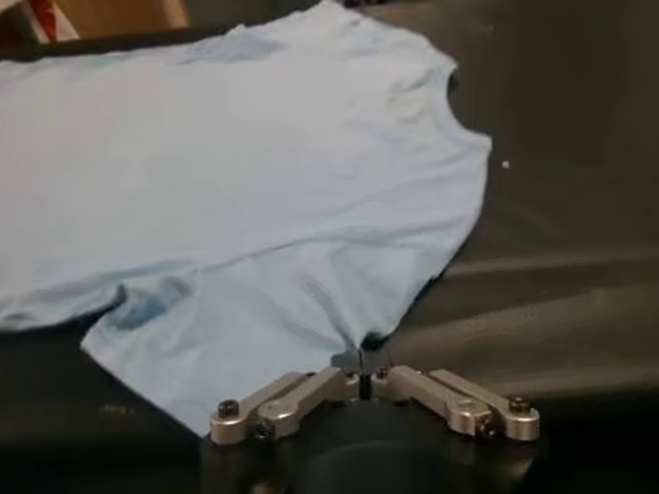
**Question:** Report the depth difference of the shirt at (215, 175) with respect to the surface at (71, 423). (in inches)
**Answer:** 5.5

**Question:** Give me the range from the camera to the surface at (150, 234). (in inches)
**Answer:** 13.6

**Question:** I'm wondering how far the shirt at (215, 175) is from the surface at (19, 57). (in inches)
**Answer:** 19.4

**Question:** Identify whichever of the surface at (19, 57) and the surface at (584, 39) lies farther from the camera.
**Answer:** surface at (19, 57)

**Question:** Camera-wise, the surface at (624, 286) or the surface at (220, 105), which is closer?
**Answer:** surface at (624, 286)

**Question:** Camera distance of the surface at (169, 389)? (in inches)
**Answer:** 10.2

